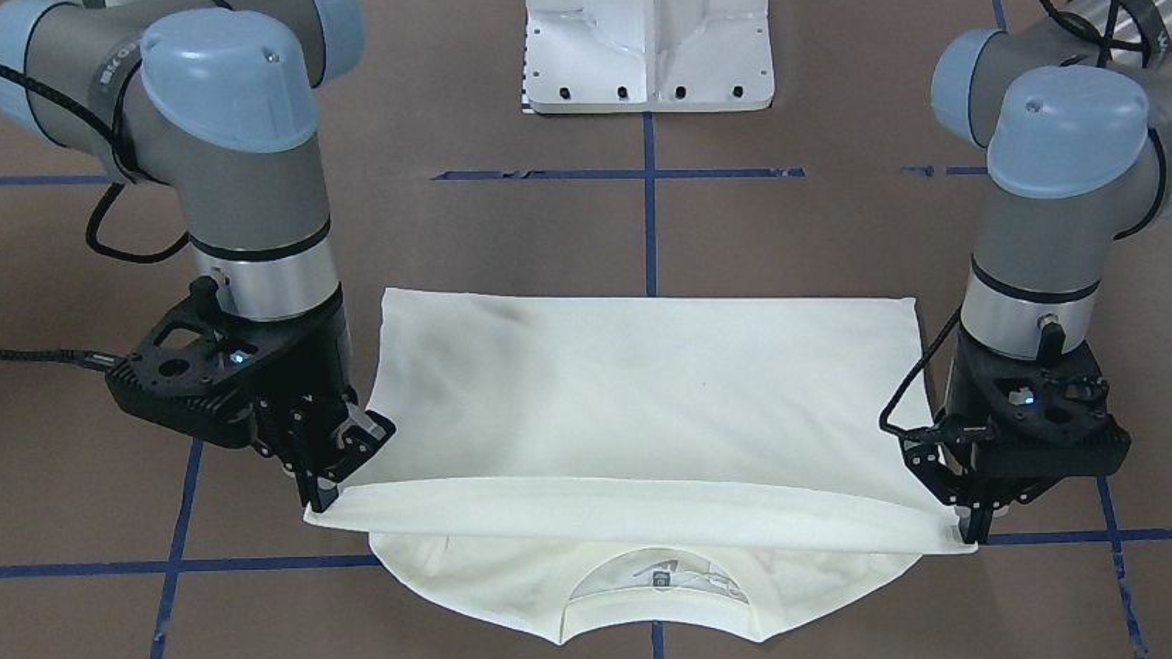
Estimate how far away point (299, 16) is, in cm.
61.5
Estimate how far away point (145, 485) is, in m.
0.839
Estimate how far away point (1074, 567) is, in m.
0.843
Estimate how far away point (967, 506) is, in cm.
69.9
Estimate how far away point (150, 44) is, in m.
0.466
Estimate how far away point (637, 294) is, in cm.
92.6
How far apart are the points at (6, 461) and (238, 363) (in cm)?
46.5
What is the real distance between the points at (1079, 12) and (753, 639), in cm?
52.3
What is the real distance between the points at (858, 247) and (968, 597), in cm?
36.0
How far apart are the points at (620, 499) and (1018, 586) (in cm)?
35.2
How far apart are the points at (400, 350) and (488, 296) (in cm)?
9.6
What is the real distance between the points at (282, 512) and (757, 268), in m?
0.484
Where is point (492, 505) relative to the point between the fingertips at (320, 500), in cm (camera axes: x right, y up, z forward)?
11.4, -0.6, 4.0
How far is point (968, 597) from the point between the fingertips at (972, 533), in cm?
12.4
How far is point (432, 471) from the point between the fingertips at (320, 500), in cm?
14.0
